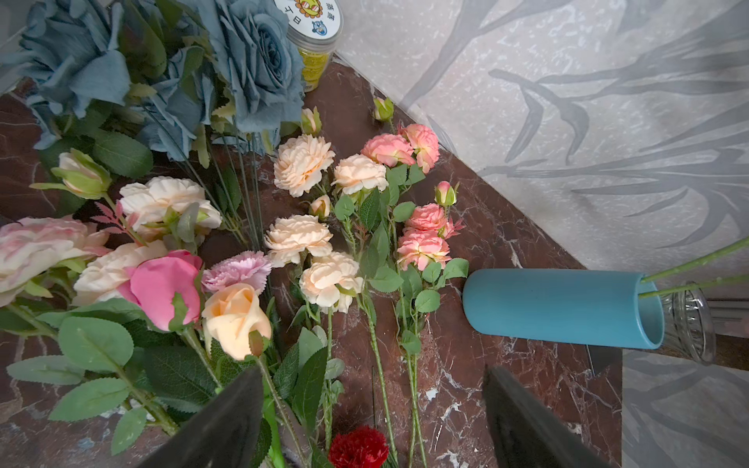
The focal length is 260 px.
(1) Suppose a calibration error shifted a marker from the vase @ x=565, y=306 to the round sunflower-labelled jar @ x=316, y=16. In which direction is the shift, left or right?
Solution: left
(2) After rotating the image 180 degrees, does the vase @ x=565, y=306 appear to the left of the red carnation @ x=360, y=449?
Solution: yes
